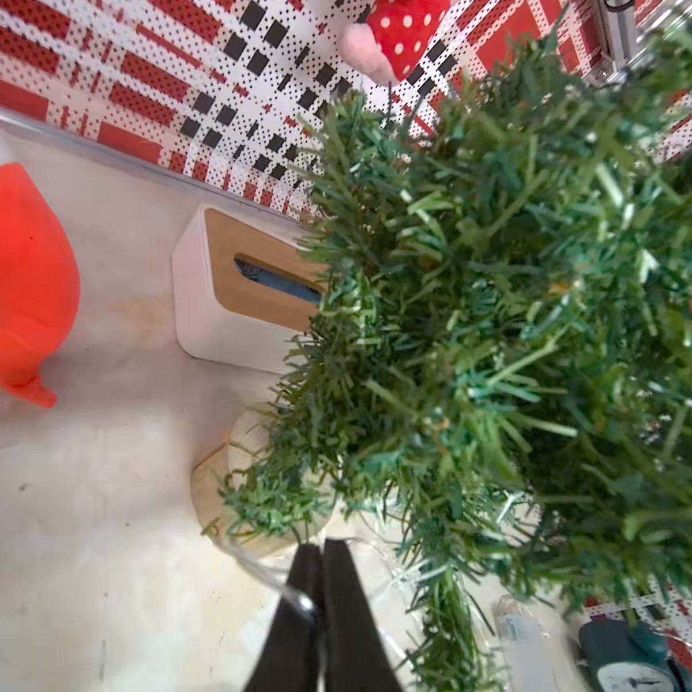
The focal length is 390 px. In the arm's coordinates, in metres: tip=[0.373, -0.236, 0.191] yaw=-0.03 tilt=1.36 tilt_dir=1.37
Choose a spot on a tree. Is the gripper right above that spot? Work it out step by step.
Tree: at (453, 222)
Going straight down, the gripper lands at: (84, 679)
Gap right in the image ≈ -0.009 m (measured parallel to the ground, though from here the point appears right of the landing spot)
Gap up in the image ≈ 0.056 m
Image right, in the arm's axes = (cos(yaw), sin(yaw)) = (cos(-0.03), sin(-0.03)) = (1.000, -0.030)
Image up, in the arm's axes = (-sin(yaw), cos(yaw)) = (0.030, 1.000)
Move = gap right × image right + gap up × image up = -0.009 × (1.000, -0.030) + 0.056 × (0.030, 1.000) = (-0.007, 0.056) m
New position = tip + move = (0.373, -0.236) + (-0.007, 0.056) = (0.366, -0.180) m
Distance to move = √((-0.007)² + 0.056²) = 0.056 m
Lined up (within 0.02 m)? 0.056 ≥ 0.02, so no
